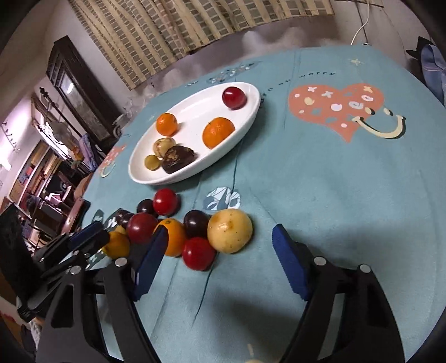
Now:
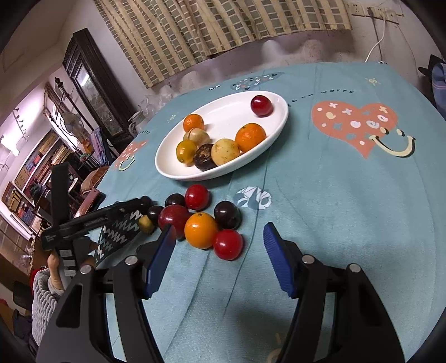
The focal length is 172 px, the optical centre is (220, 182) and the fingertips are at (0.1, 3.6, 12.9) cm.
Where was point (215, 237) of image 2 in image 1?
[183, 245]
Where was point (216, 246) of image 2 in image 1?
[184, 254]
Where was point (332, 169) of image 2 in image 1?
[309, 158]
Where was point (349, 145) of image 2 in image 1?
[329, 129]
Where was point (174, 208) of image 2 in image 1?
[140, 216]
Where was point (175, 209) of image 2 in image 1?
[142, 217]
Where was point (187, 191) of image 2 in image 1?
[155, 196]
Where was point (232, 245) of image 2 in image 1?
[200, 253]
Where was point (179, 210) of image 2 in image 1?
[145, 218]
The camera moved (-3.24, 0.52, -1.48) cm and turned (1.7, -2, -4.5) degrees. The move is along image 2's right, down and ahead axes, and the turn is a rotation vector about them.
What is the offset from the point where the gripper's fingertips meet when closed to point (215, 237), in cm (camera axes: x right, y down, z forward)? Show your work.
In image 1: (183, 245)
Lens distortion: too large to triangulate
Depth by eye ≈ 16.2 cm
Right of the camera ≈ -0.5 cm
Down from the camera ≈ 5.4 cm
Offset = (right, down, depth) − fingertips = (-0.5, 5.4, 16.2) − (0.1, 3.6, 12.9) = (-0.6, 1.8, 3.3) cm
Between the fingers? no
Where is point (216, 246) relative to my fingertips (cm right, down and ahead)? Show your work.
In image 1: (184, 254)
Lens distortion: too large to triangulate
Depth by eye ≈ 15.5 cm
Right of the camera ≈ -0.4 cm
Down from the camera ≈ 6.0 cm
Offset = (right, down, depth) − fingertips = (-0.4, 6.0, 15.5) − (0.1, 3.6, 12.9) = (-0.5, 2.4, 2.6) cm
Between the fingers? no
